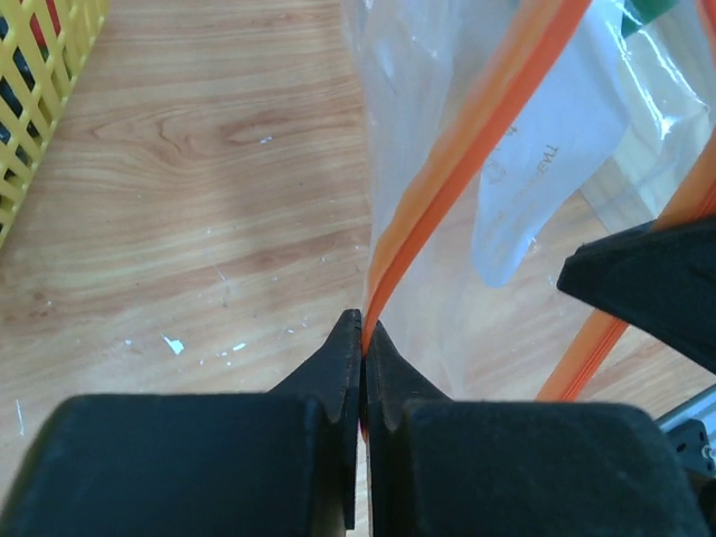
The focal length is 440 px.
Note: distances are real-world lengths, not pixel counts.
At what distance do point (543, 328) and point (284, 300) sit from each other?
0.797ft

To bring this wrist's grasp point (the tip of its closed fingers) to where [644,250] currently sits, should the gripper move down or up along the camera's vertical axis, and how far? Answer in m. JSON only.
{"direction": "up", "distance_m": 0.025}

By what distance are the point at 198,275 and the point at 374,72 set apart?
0.214 metres

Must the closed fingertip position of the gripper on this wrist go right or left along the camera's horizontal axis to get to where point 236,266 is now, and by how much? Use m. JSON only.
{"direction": "left", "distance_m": 0.090}

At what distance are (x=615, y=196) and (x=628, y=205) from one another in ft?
0.046

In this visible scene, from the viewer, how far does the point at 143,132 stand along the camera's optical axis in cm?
29.2

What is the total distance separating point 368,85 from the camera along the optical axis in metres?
0.355

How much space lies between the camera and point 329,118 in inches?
13.45

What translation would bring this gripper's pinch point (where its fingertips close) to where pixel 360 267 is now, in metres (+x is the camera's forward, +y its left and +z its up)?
(0.194, 0.002, 0.022)

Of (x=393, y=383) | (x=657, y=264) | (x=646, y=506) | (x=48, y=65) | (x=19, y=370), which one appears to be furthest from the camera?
(x=19, y=370)

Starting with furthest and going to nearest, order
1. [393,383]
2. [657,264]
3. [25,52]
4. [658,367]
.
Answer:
[658,367] → [25,52] → [657,264] → [393,383]

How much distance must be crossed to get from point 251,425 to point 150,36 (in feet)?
1.133

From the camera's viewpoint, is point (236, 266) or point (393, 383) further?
point (236, 266)

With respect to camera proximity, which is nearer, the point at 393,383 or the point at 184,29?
the point at 393,383

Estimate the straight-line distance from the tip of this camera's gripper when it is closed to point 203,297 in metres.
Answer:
0.186

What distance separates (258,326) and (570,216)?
31.5 centimetres

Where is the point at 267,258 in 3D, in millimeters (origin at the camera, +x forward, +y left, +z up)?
(317, 70, 10)

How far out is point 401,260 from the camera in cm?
12.1

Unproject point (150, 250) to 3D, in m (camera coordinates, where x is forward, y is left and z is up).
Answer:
(0.289, 0.143, 0.015)

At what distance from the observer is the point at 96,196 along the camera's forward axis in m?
0.279

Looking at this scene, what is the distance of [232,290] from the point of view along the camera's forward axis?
307mm

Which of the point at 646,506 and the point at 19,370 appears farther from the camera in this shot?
the point at 19,370

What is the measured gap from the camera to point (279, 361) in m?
0.316

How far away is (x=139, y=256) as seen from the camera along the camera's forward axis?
286 millimetres

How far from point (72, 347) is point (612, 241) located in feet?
0.976

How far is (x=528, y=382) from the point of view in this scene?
39.6 cm

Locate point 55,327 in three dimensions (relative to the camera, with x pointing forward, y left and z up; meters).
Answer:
(0.267, 0.191, -0.034)
